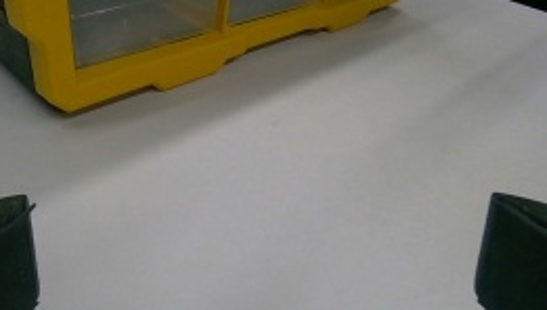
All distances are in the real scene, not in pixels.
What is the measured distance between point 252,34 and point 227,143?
11.4 cm

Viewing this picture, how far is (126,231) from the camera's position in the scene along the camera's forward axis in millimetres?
196

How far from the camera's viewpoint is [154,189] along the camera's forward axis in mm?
221

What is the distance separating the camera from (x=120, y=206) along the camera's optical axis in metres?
0.208

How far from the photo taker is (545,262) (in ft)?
0.244

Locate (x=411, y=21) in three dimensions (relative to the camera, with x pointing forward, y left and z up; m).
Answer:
(0.475, -0.132, 0.129)

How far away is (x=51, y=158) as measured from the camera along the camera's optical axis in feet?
0.737

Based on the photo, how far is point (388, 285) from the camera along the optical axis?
203 mm

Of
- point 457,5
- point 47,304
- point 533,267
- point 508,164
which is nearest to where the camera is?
point 533,267

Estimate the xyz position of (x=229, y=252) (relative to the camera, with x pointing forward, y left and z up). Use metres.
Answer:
(0.199, 0.020, -0.043)

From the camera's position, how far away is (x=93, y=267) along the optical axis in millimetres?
178

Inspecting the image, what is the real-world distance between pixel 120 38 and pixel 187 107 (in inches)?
2.26

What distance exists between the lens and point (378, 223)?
0.233 meters

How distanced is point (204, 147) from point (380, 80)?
0.167 metres

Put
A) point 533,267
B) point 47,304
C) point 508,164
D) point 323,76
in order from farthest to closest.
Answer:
point 323,76
point 508,164
point 47,304
point 533,267

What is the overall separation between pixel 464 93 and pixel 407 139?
0.095 metres

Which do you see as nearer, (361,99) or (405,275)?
(405,275)

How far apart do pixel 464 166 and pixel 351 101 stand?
0.083 metres

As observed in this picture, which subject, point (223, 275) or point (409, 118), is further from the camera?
point (409, 118)

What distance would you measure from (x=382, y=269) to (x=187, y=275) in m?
0.087

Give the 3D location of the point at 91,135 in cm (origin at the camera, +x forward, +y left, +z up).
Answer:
(24.5, 10.2, 1.1)

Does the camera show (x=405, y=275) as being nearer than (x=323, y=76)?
Yes

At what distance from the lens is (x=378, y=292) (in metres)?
0.199
